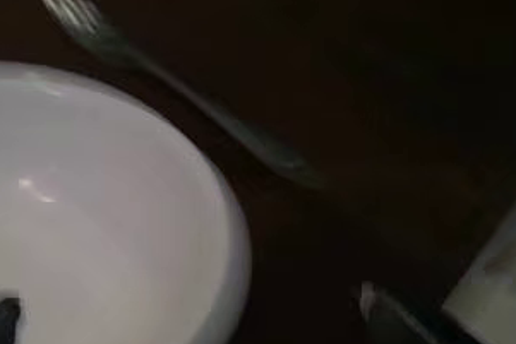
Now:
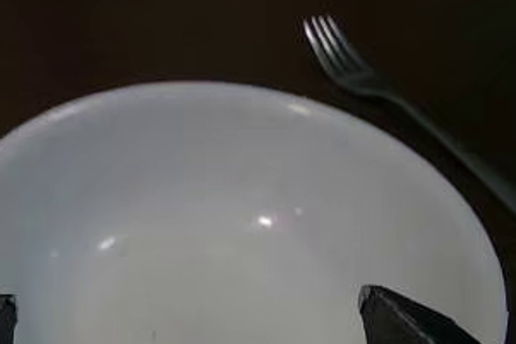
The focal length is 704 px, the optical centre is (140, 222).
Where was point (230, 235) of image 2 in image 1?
[7, 211]
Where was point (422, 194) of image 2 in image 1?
[164, 152]
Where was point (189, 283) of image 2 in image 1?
out of view
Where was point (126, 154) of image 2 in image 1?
out of view
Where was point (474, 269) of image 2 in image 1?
[210, 211]
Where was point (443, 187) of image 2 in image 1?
[180, 144]
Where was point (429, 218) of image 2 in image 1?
[172, 172]
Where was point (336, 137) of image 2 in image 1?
[87, 110]
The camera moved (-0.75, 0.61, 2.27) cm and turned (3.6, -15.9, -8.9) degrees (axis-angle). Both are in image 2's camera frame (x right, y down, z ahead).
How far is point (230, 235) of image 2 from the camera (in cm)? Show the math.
In image 1: (7, 211)
Lens distortion: small
With the camera's turn undone = (7, 211) rotated by (-3.6, 15.9, 8.9) degrees = (203, 250)
Disparity in x = 203 - 230 = -27 px
Pixels from centre = 203 - 140 = 63 px
Depth = (focal length · move right - pixels from centre · move ahead) / disparity = (704 · (-0.75) - 63 · 2.27) / (-27) = (-528 - 143.01) / (-27) = -671.01 / (-27) = 24.9 cm
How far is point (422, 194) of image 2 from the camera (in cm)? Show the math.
In image 1: (164, 152)
Lens distortion: small
With the camera's turn undone = (164, 152) rotated by (-3.6, 15.9, 8.9) degrees = (373, 215)
Disparity in x = 373 - 422 = -49 px
Pixels from centre = 373 - 140 = 233 px
Depth = (focal length · move right - pixels from centre · move ahead) / disparity = (704 · (-0.75) - 233 · 2.27) / (-49) = (-528 - 528.91) / (-49) = -1056.91 / (-49) = 21.6 cm
